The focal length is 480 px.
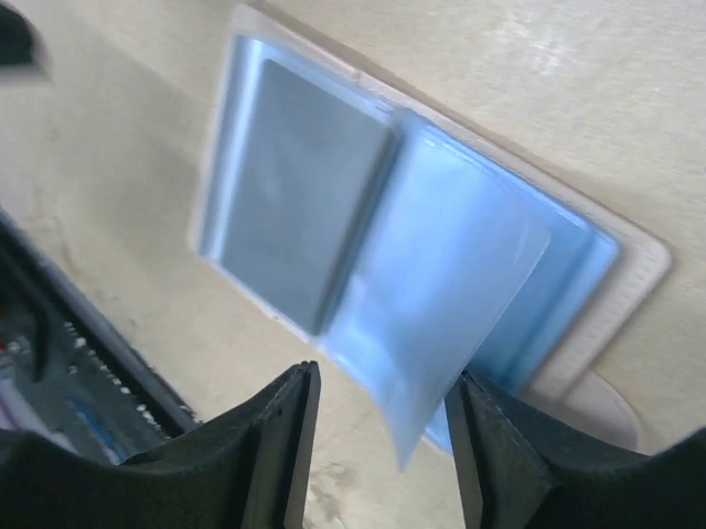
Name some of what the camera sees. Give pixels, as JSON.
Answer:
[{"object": "clear sleeve leaf", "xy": [442, 320]}]

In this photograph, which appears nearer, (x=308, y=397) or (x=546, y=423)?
(x=546, y=423)

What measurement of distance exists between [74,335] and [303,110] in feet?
0.87

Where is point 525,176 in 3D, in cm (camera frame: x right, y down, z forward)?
(4.7, -2.4, 12.8)

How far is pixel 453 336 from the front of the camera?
14.7 centimetres

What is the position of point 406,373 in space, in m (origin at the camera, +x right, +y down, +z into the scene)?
(0.018, 0.037, 0.163)

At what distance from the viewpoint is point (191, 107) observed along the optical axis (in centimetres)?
20.8

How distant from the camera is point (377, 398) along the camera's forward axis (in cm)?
17.8

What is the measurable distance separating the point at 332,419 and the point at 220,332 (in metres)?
0.07

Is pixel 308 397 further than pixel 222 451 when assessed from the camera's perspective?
Yes

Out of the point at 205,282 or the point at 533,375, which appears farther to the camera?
the point at 205,282

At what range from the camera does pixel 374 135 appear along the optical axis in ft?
0.47

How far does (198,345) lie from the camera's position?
0.830 feet

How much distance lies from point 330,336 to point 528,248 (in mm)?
85

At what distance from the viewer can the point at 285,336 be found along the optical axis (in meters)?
0.21

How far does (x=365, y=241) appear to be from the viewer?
16.0 centimetres

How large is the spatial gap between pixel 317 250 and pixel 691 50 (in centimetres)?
11.9

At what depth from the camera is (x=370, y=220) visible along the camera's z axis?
157 millimetres
